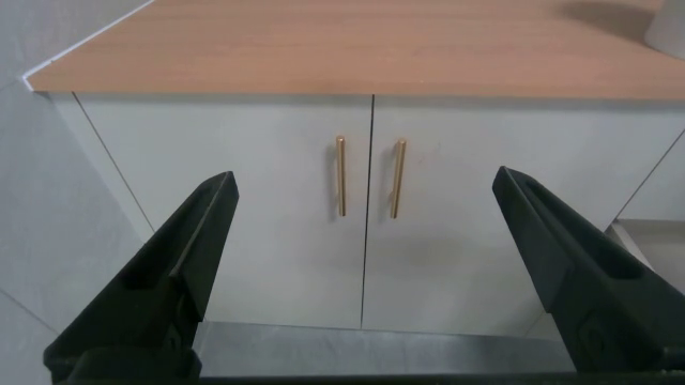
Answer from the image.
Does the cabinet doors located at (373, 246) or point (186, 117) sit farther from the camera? The cabinet doors located at (373, 246)
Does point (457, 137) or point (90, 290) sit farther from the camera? Point (90, 290)
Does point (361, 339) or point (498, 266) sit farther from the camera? Point (361, 339)
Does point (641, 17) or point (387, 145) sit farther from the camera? Point (641, 17)
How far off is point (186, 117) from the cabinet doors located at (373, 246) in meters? About 0.383 meters
